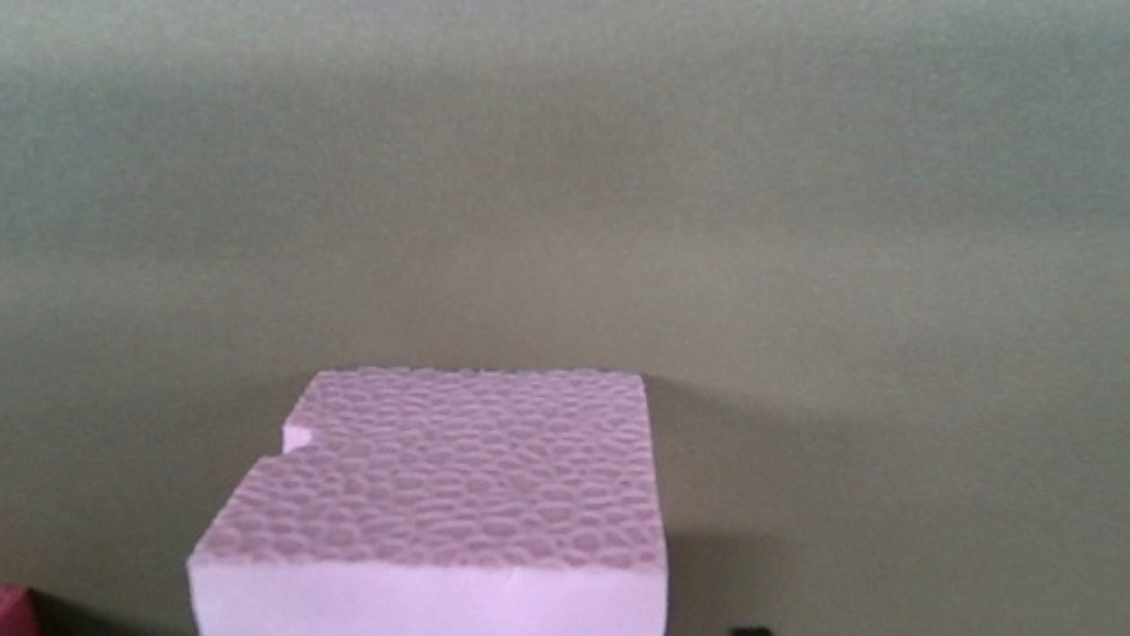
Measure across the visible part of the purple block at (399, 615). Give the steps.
True span ≈ 5.9 cm
Endpoints: (195, 615), (665, 615)
Span in pixels = 665 − 195 = 470 px
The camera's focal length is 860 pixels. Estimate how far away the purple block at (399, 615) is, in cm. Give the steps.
Distance = focal length × true span / span in pixels = 860 × 5.9 / 470 = 10.8 cm
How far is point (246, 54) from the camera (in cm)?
13.9
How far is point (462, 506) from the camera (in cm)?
11.6
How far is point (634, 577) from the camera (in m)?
0.106
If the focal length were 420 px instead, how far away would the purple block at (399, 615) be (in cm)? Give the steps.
Distance = focal length × true span / span in pixels = 420 × 5.9 / 470 = 5.3 cm
